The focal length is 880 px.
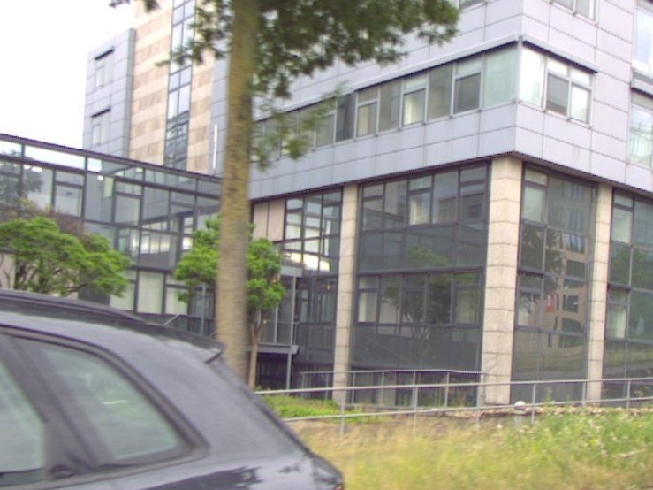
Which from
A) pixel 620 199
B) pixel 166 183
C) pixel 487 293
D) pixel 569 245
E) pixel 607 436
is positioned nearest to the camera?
pixel 607 436

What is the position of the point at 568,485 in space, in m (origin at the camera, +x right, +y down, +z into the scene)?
(2.21, 2.10, 7.84)

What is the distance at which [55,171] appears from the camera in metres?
34.0

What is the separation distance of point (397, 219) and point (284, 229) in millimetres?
4835

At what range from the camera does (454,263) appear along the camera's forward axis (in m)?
29.5

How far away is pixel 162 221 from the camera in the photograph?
43446 mm

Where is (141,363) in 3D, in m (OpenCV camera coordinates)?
(-0.49, 0.30, 2.32)

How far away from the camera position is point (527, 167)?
28.7 metres

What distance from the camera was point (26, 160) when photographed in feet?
109

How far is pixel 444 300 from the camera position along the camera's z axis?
3607 centimetres

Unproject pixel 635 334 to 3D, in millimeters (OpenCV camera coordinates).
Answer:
(11429, 3210, 32295)

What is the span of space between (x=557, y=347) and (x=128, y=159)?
60.2 feet

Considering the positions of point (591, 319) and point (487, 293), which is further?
point (591, 319)

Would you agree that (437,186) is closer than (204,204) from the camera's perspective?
Yes

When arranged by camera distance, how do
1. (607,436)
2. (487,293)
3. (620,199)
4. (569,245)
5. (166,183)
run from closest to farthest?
(607,436) < (487,293) < (569,245) < (620,199) < (166,183)

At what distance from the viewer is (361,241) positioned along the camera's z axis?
33.4m

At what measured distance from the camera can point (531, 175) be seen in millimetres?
28981

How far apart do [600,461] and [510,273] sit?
18742mm

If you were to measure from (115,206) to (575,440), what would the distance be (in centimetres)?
3198

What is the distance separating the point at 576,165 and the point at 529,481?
23.5 metres

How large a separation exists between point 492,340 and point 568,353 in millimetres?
3761

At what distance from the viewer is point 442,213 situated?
32591 millimetres

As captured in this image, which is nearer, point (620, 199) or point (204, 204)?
point (620, 199)
